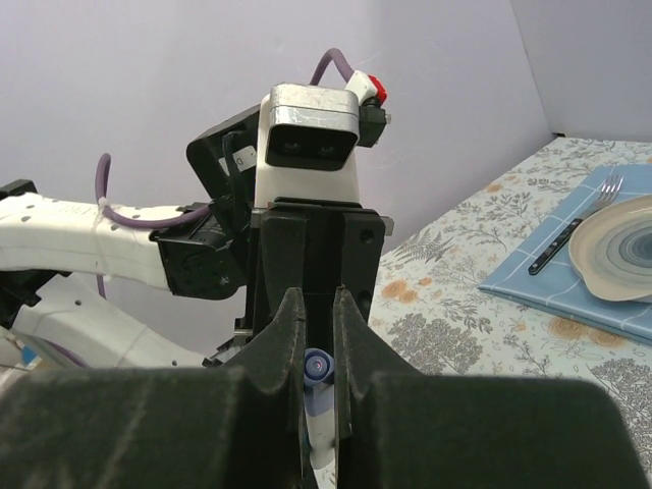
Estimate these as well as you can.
So how far away from us is the spot at pixel (169, 33) in this picture?
1. 417 mm 2. 612 mm
=> 2.
So how far away from us is the spot at pixel (25, 204) in this picture?
1. 359 mm 2. 715 mm 3. 90 mm 4. 180 mm
=> 1.
So how far away from us is the spot at pixel (599, 45) in this picture?
1. 420 mm 2. 624 mm
=> 2.
So how far away from us is the spot at pixel (204, 184) in this picture?
1. 153 mm 2. 527 mm 3. 284 mm
=> 3.
So how far away from us is the spot at pixel (268, 197) in this picture?
1. 104 mm 2. 211 mm
=> 2.
So how far away from us is the spot at pixel (42, 224) in this picture?
1. 198 mm 2. 332 mm
=> 2.
